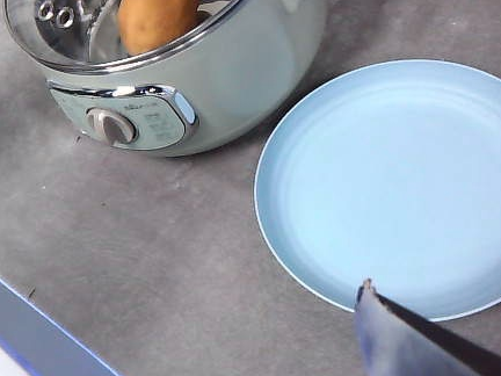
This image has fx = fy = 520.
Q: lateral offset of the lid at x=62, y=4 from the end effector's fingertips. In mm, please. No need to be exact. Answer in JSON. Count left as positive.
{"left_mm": 99}

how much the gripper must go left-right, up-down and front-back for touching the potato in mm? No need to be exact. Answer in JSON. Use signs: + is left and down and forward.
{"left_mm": 11, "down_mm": -66, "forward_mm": 328}

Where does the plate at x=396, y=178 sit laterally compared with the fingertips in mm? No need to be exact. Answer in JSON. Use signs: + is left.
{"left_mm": -162}

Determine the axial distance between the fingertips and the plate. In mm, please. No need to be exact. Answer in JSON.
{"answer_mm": 248}

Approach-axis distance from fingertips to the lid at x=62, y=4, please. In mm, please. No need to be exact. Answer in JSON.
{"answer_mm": 379}

